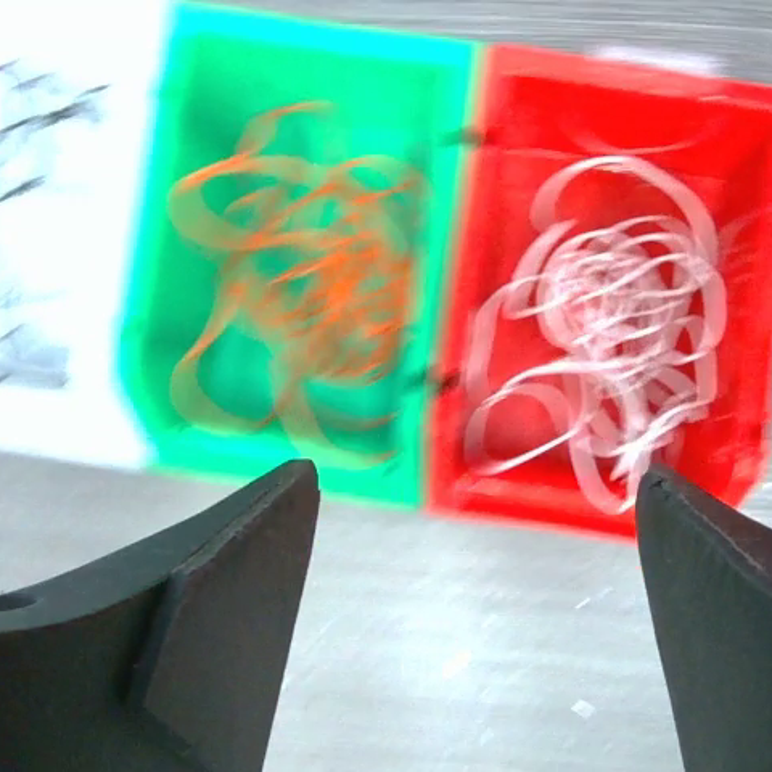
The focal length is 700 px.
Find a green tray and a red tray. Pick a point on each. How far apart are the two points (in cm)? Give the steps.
Green tray: pixel (254, 63), depth ≈ 26.4 cm
Red tray: pixel (571, 108), depth ≈ 26.9 cm
Offset across the image ≈ 12.3 cm
Depth offset = 26.9 - 26.4 = 0.5 cm
Total distance = √(offset across the image² + depth offset²) = √(12.3² + 0.5²) = 12.3 cm
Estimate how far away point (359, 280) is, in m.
0.32
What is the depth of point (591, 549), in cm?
33.0
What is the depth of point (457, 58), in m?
0.25
